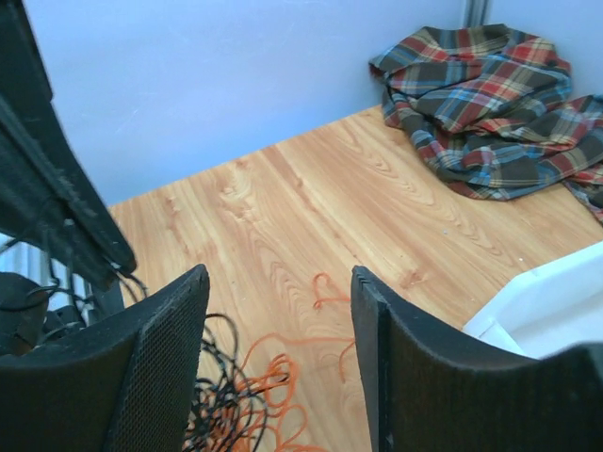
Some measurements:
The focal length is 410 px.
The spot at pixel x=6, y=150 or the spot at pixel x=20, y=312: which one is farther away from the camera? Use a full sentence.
Between the spot at pixel x=6, y=150 and the spot at pixel x=20, y=312, the greater distance from the camera belongs to the spot at pixel x=20, y=312.
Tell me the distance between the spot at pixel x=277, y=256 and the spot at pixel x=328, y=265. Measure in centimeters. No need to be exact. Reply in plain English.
Straight-line distance, the spot at pixel x=277, y=256 to the spot at pixel x=328, y=265: 6 centimetres.
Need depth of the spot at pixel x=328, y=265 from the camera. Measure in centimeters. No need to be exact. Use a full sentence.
Seen from the camera, the spot at pixel x=328, y=265 lies at a depth of 45 centimetres.
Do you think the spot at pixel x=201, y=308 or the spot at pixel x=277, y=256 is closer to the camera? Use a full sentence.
In the comparison between the spot at pixel x=201, y=308 and the spot at pixel x=277, y=256, the closer to the camera is the spot at pixel x=201, y=308.
